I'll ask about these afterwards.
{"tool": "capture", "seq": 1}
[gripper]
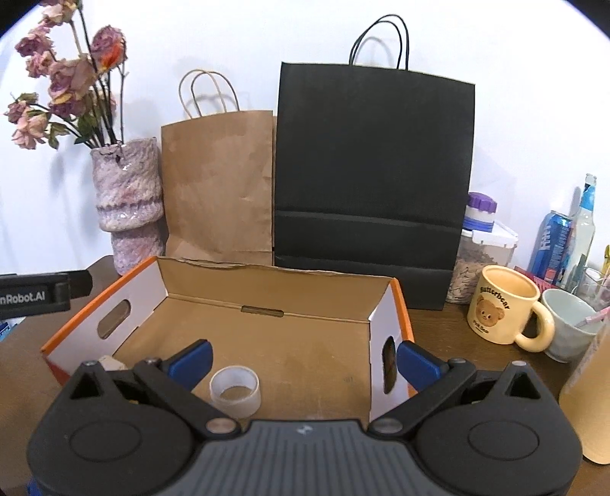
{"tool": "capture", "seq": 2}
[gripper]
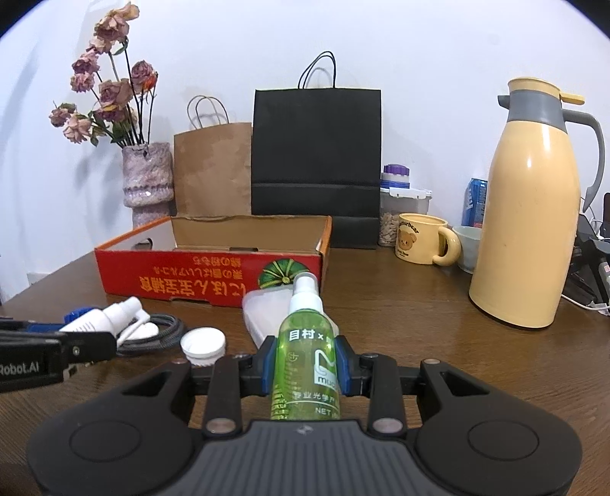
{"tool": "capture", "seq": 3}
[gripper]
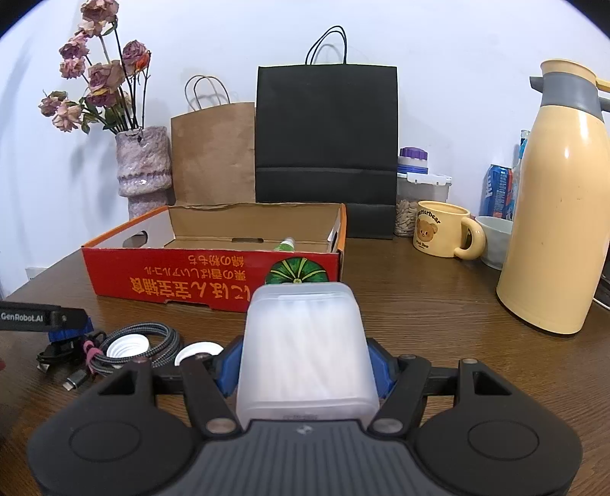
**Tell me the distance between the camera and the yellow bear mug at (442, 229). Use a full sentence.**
The distance from the camera to the yellow bear mug at (442, 229) comes out to 41.5 cm.

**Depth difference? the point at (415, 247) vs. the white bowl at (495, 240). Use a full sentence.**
Depth-wise, the point at (415, 247) exceeds the white bowl at (495, 240) by 10.3 cm.

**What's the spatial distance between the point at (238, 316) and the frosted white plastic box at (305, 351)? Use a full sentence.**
Taking depth into account, the point at (238, 316) and the frosted white plastic box at (305, 351) are 19.6 cm apart.

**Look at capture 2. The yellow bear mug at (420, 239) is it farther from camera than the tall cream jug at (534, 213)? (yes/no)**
Yes.

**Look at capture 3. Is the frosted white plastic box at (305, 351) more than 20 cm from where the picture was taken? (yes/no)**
No.

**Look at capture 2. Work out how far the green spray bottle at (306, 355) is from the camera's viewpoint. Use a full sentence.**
From the look of it, the green spray bottle at (306, 355) is 12.1 cm from the camera.

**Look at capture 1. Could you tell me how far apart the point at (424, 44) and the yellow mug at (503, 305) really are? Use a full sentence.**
Going straight from the point at (424, 44) to the yellow mug at (503, 305) covers 42.0 cm.

